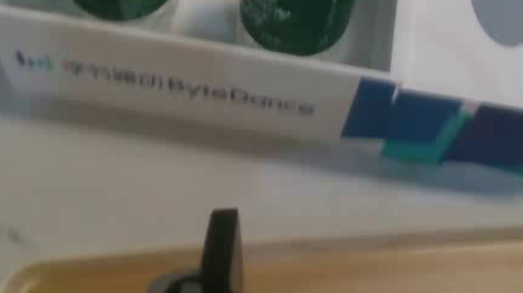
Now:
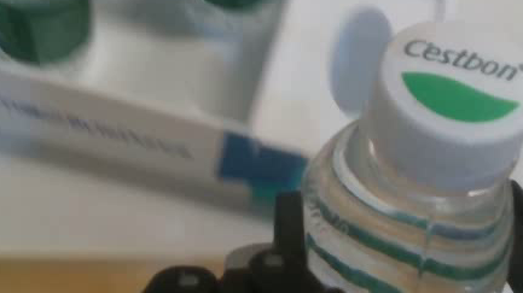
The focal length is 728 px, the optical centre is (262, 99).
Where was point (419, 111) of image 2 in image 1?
out of view
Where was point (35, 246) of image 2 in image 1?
[146, 231]
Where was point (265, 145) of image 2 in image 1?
[410, 89]
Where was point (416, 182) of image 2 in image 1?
out of view
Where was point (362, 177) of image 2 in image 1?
out of view
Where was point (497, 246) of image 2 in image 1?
out of view
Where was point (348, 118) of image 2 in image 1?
[505, 46]
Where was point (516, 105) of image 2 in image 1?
out of view
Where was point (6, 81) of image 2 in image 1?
[92, 43]
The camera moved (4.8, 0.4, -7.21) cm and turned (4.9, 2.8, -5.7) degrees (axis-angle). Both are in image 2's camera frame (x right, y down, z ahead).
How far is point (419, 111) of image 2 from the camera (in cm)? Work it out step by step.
Match in image 1: out of view, so can't triangulate
Depth by eye ≈ 14.8 cm
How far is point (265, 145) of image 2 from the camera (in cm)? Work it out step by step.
Match in image 1: (410, 89)
Lens distortion: small
With the camera's turn undone = (410, 89) rotated by (-4.9, -2.8, 5.7) degrees = (371, 164)
Disparity in x = 371 - 265 = 106 px
Pixels from centre = 371 - 262 = 109 px
Depth = (focal length · move right - pixels from centre · move ahead) / disparity = (728 · 4.8 - 109 · (-7.21)) / 106 = (3494.4 - (-785.89)) / 106 = 4280.29 / 106 = 40.4 cm
